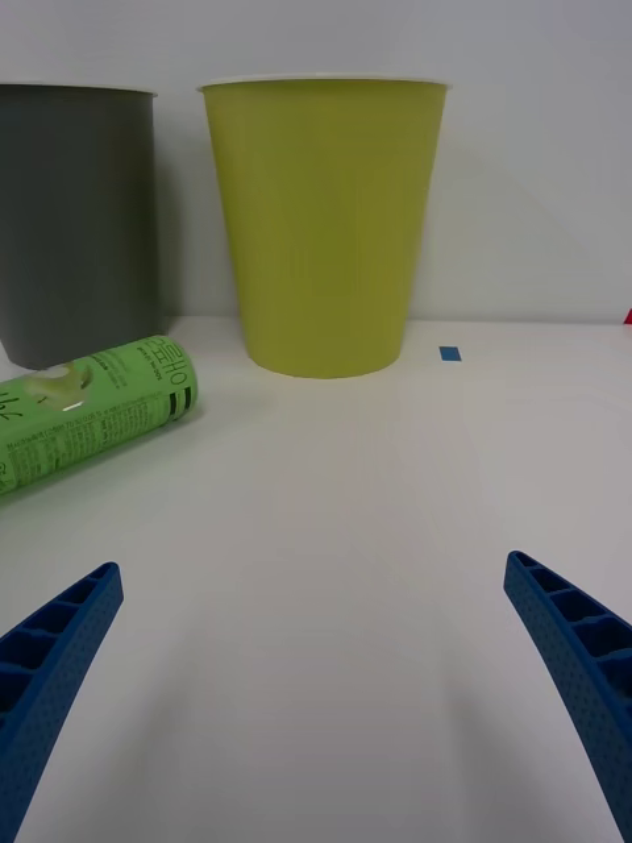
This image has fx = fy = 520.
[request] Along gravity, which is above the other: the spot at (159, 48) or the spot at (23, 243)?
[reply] The spot at (159, 48) is higher.
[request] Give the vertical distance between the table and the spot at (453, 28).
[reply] Its height is 28.0 centimeters.
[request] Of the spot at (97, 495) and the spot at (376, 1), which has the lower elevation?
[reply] The spot at (97, 495) is lower.
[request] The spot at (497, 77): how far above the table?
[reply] Its height is 24.2 centimeters.
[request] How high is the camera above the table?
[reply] The camera is at 19.8 centimeters.
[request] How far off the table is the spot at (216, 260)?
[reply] Its height is 6.4 centimeters.
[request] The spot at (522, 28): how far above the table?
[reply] It's 27.9 centimeters up.
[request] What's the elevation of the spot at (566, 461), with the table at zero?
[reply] Its height is 0.0 centimeters.
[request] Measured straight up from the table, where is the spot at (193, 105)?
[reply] Its height is 22.1 centimeters.
